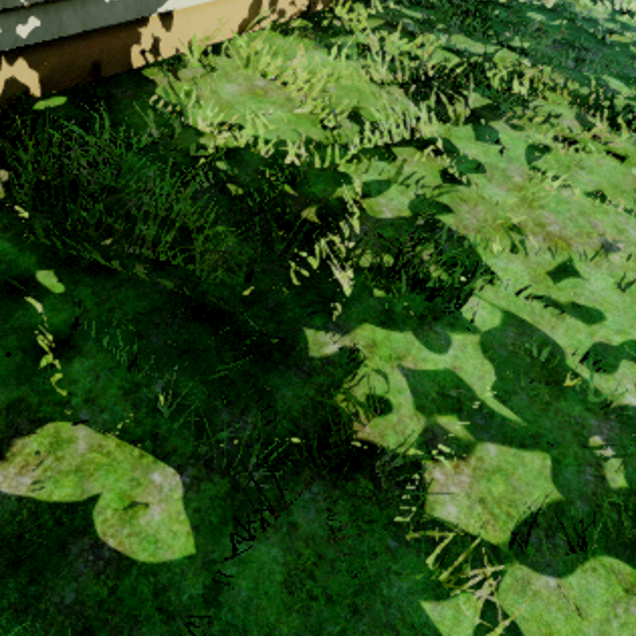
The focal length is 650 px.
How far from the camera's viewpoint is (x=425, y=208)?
443cm

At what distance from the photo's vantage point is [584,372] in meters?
3.56

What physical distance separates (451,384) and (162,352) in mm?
1412

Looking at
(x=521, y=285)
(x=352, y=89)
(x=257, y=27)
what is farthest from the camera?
(x=257, y=27)

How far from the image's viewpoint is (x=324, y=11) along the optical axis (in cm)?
643

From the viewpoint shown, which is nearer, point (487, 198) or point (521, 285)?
point (521, 285)

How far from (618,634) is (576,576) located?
230 millimetres

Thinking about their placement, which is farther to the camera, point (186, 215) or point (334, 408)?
point (186, 215)

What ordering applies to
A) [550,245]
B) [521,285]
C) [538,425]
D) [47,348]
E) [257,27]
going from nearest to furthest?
1. [47,348]
2. [538,425]
3. [521,285]
4. [550,245]
5. [257,27]

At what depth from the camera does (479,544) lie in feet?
8.64

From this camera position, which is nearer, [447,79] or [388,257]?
[388,257]

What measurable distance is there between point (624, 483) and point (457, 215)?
6.71 feet

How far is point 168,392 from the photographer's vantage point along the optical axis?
9.15 feet

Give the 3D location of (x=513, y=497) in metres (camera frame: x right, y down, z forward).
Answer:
(0.81, 0.77, 2.85)

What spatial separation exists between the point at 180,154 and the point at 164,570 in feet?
9.41

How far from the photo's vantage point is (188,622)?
2100 millimetres

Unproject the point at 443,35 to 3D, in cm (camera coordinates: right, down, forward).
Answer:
(120, -283, 675)

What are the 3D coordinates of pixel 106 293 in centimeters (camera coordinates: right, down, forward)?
(-108, -12, 314)

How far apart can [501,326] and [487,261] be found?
59 centimetres

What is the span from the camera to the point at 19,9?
3906 mm

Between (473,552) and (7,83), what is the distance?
13.0ft

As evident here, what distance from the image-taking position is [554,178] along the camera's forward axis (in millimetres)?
4995

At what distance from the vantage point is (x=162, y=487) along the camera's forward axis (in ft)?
8.03
